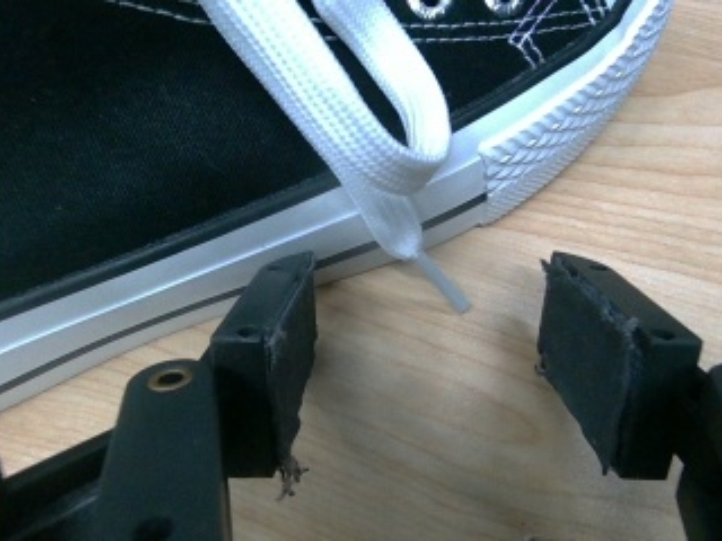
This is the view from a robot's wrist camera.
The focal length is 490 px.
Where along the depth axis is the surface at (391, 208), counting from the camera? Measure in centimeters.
9.4 centimeters.
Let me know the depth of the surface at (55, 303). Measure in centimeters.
8.8 centimeters.
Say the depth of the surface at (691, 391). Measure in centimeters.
6.5 centimeters.
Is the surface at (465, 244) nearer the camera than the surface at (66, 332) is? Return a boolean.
False
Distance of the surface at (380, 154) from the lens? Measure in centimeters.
7.5 centimeters.
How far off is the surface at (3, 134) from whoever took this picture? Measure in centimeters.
7.5 centimeters.
